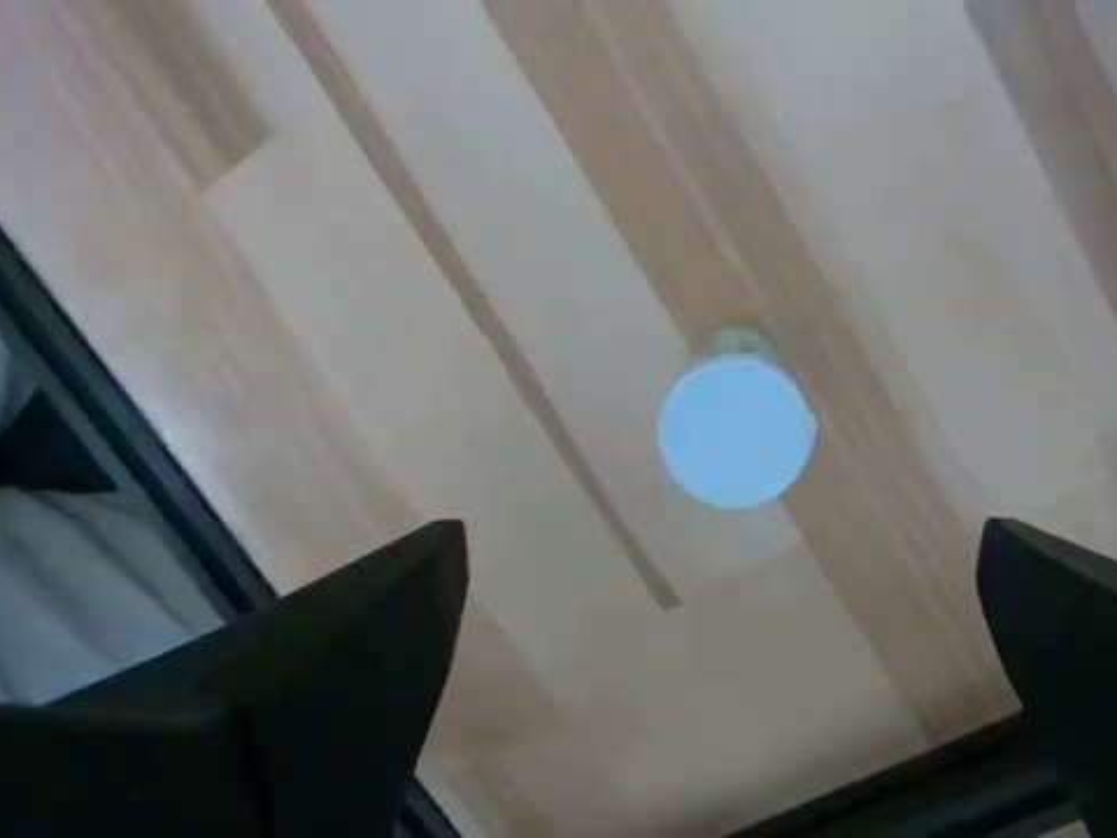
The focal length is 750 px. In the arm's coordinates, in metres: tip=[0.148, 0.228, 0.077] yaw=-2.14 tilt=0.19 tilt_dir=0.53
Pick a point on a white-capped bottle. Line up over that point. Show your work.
White-capped bottle: at (736, 429)
Spot straight below the gripper: (736, 495)
Gap right in the picture ~ 0.000 m
Gap up in the picture ~ 0.012 m
Picture right, in the arm's axes = (cos(yaw), sin(yaw)) = (cos(-2.14), sin(-2.14)) = (-0.539, -0.842)
Picture up, in the arm's axes = (-sin(yaw), cos(yaw)) = (0.842, -0.539)
Move = gap right * picture right + gap up * picture up = 0.000 * (-0.539, -0.842) + 0.012 * (0.842, -0.539) = (0.010, -0.006) m
Goal = tip + move = (0.148, 0.228) + (0.010, -0.006) = (0.158, 0.222) m
Distance to move = sqrt(0.010**2 + (-0.006)**2) = 0.012 m
Lined up before the move (within 0.02 m)? 0.012 < 0.02, so yes
